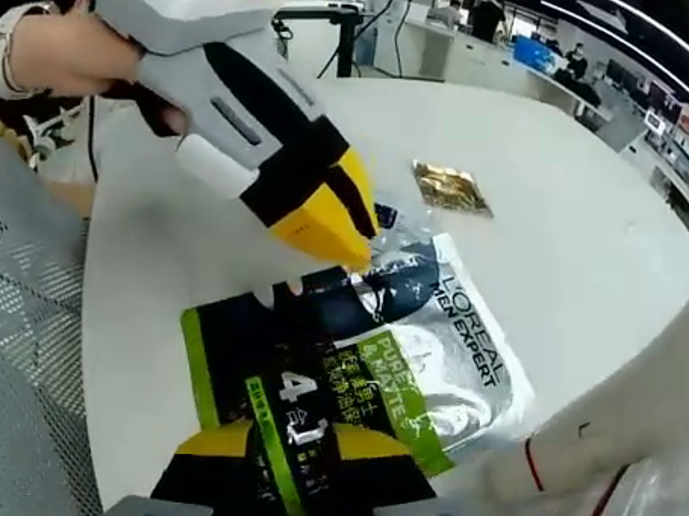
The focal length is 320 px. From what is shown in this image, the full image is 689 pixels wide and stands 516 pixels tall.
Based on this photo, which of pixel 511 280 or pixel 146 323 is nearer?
pixel 146 323

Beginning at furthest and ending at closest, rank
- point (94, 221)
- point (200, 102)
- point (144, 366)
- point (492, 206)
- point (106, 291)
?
1. point (492, 206)
2. point (94, 221)
3. point (106, 291)
4. point (144, 366)
5. point (200, 102)

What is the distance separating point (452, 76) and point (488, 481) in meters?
3.08

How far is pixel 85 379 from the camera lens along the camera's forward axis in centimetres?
11.2

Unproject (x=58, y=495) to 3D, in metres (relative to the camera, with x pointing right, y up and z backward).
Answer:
(-0.126, -0.108, -0.069)

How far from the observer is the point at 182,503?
4.9 cm

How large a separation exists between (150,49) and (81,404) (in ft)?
0.58

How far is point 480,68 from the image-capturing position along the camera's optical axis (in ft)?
7.07

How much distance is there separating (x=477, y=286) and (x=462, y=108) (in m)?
0.39

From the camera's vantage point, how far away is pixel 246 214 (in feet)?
0.67

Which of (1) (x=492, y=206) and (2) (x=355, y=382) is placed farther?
(1) (x=492, y=206)

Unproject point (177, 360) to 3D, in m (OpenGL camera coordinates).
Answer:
(-0.077, -0.048, -0.130)

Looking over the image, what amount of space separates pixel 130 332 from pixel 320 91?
0.39 metres

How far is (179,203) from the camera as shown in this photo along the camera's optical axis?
0.21 meters

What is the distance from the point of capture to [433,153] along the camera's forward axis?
308mm

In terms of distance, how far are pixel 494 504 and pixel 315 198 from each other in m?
0.15

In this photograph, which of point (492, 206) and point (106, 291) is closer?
point (106, 291)

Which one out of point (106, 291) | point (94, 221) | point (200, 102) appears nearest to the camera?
point (200, 102)

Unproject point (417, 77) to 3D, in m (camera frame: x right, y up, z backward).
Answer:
(0.880, 2.018, -3.148)

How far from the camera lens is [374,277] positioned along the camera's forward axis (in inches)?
7.07

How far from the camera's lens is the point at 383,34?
112.32 inches

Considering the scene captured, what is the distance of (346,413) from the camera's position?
4.94 inches
